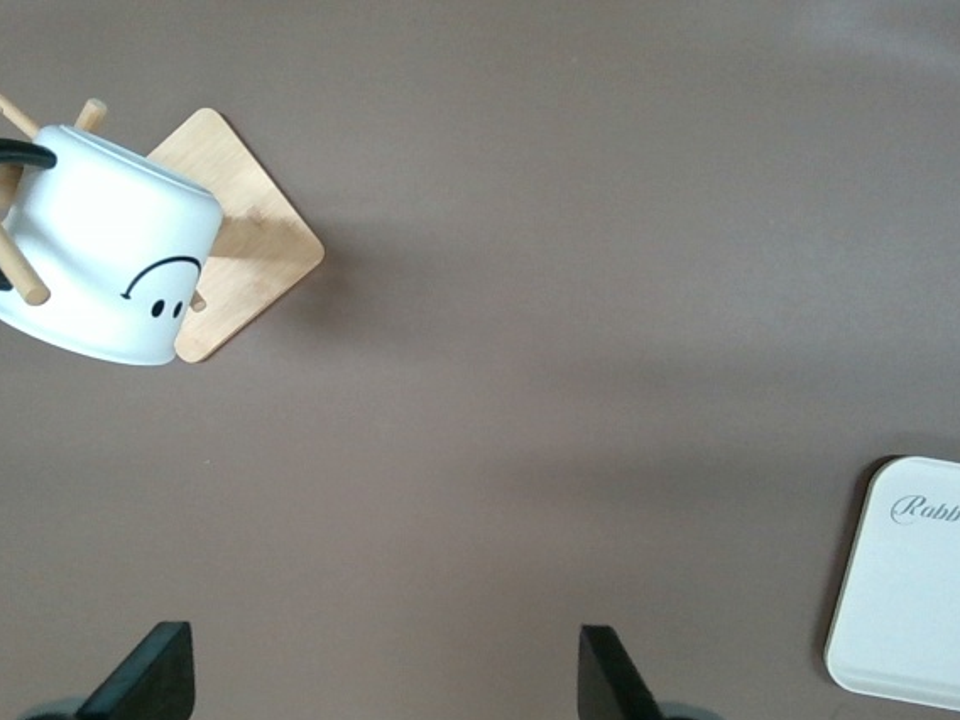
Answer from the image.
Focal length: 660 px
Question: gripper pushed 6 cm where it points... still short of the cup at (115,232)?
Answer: Yes.

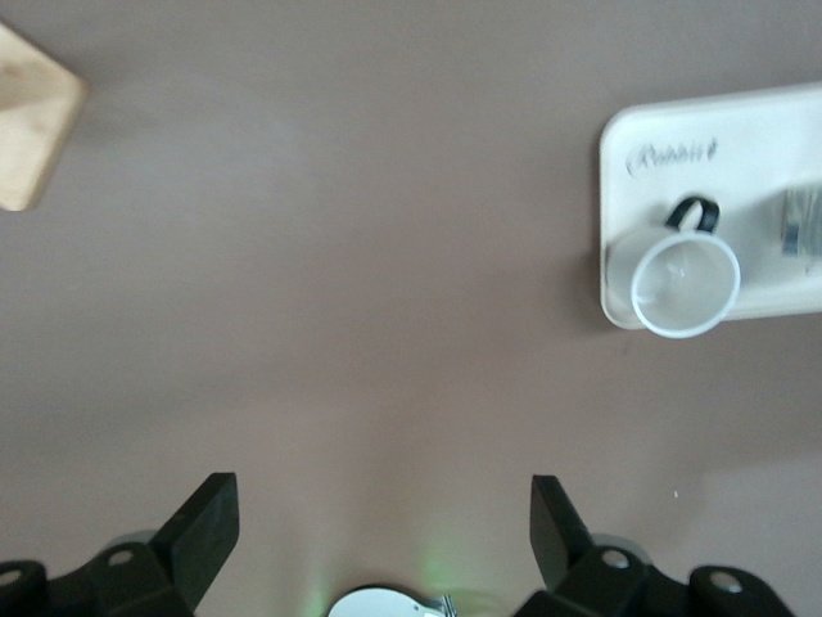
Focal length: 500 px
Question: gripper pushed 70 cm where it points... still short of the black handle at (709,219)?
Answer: No.

